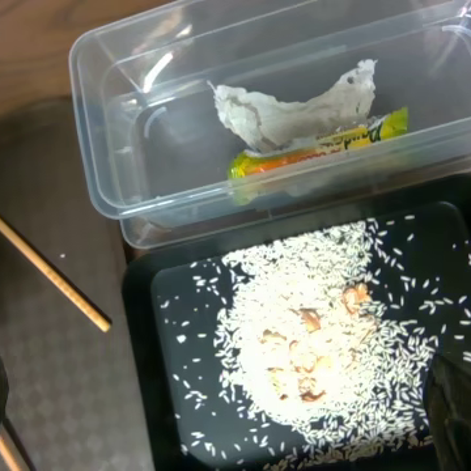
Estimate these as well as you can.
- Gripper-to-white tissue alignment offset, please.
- The move is 4.5cm to the right and 1.3cm up.
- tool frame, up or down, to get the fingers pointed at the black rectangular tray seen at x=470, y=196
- To aim directly at the black rectangular tray seen at x=470, y=196, the end effector must shift, in its own frame, down.
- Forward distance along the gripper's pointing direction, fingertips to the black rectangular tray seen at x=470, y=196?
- Approx. 21.8cm.
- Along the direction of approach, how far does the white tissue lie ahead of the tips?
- Approximately 26.4cm.
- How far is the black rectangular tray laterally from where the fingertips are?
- Something like 18.7cm to the right.
